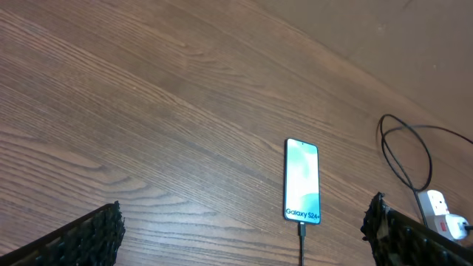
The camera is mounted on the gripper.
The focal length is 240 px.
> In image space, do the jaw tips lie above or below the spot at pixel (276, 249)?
above
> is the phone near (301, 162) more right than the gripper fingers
yep
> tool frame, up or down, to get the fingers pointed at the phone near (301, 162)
down
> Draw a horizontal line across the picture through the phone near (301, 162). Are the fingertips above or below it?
below
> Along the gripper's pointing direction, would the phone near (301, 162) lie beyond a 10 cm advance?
yep
